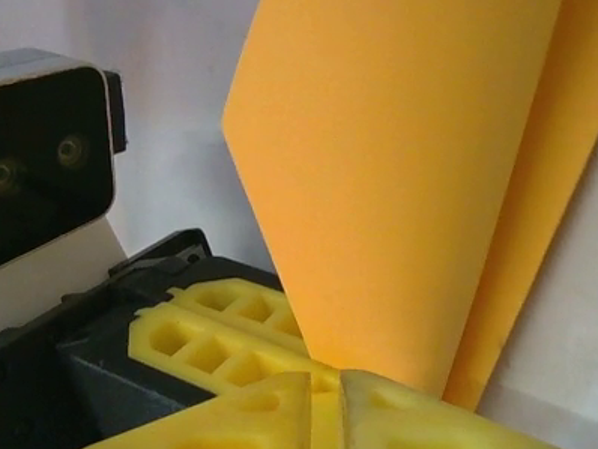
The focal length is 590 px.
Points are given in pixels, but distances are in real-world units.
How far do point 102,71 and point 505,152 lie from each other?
0.099 meters

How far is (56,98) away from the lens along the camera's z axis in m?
0.135

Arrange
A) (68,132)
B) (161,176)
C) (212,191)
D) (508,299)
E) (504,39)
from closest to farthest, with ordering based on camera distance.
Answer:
(504,39) < (508,299) < (68,132) < (212,191) < (161,176)

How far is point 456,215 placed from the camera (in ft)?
0.346

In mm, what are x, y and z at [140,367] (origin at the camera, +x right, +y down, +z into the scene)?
(-33, 30, 127)

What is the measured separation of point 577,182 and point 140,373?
93 mm

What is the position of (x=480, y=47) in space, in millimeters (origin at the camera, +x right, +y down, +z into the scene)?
(30, -29, 94)

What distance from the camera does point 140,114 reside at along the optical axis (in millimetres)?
275

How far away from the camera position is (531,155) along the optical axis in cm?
10.2

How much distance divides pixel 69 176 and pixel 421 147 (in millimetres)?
88

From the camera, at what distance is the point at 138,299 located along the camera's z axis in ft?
0.505

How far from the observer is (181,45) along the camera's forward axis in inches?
8.67

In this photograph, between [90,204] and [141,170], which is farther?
[141,170]

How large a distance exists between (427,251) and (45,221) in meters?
0.091

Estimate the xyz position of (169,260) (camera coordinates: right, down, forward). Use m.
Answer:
(-0.037, 0.010, 0.169)

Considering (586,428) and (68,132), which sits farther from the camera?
(68,132)

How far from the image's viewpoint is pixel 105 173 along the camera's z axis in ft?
0.506

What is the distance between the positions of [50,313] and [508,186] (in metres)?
0.112

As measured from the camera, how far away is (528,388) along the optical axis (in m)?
0.120

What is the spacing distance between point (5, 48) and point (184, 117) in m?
0.403

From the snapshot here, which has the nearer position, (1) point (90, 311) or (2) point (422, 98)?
(2) point (422, 98)

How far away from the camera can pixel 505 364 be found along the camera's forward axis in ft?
0.405

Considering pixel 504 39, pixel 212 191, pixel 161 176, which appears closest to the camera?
pixel 504 39
